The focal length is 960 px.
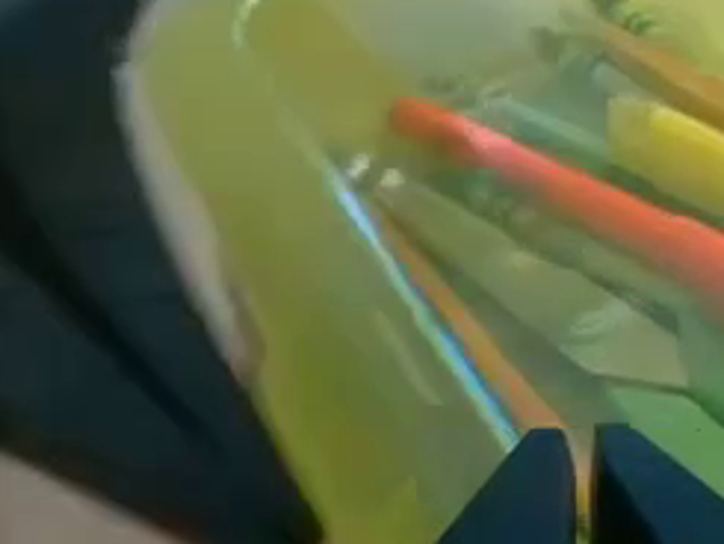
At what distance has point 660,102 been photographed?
0.21 meters

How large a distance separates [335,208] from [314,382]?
0.04 meters

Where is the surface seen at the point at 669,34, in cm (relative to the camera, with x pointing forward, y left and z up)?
(22.5, -7.3, 5.7)

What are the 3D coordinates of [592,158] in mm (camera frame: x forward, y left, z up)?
(205, -50, 24)

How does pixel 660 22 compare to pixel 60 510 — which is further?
pixel 660 22

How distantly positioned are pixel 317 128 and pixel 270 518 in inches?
4.46

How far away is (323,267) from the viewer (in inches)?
7.78

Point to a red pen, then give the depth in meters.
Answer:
(701,255), 0.182 meters

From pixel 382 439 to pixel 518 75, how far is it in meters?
0.10

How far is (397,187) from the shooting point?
0.696 ft

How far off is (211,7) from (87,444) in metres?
0.15

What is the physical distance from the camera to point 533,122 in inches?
8.43

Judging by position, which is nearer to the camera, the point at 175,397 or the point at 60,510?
the point at 175,397

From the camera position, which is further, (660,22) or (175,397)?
(660,22)

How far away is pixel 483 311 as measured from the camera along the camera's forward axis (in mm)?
190

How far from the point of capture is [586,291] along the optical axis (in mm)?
187

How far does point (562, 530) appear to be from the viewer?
77 millimetres

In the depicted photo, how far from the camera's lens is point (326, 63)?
9.36 inches
